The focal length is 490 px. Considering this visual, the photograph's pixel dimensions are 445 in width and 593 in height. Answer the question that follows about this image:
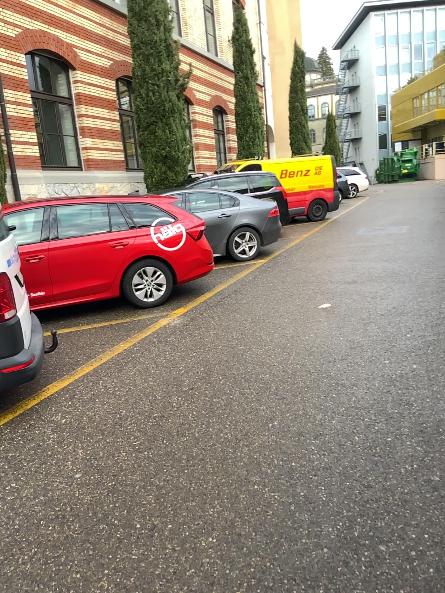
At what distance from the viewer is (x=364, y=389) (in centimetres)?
345

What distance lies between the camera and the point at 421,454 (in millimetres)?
2641

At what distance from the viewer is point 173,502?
2.41 metres

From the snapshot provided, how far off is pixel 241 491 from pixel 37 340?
191cm

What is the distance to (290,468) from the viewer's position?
2.61m

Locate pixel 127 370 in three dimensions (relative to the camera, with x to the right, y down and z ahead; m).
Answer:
(-0.78, 0.67, 4.10)

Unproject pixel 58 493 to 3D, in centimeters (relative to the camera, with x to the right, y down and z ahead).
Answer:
(-85, 106, 256)

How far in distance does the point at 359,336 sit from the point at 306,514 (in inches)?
96.8

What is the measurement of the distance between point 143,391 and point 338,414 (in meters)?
1.45

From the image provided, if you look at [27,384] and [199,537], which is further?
[27,384]

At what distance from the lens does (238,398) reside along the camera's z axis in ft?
11.4

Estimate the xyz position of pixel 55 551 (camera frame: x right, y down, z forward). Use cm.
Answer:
(-73, 114, 215)

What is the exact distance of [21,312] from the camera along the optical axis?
11.3 ft

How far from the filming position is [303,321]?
4.99 m

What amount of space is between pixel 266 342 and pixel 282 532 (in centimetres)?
245

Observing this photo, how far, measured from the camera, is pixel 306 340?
4.52 metres

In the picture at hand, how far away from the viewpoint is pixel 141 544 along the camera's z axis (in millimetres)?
2154

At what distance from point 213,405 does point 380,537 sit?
153cm

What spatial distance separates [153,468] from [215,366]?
145 centimetres
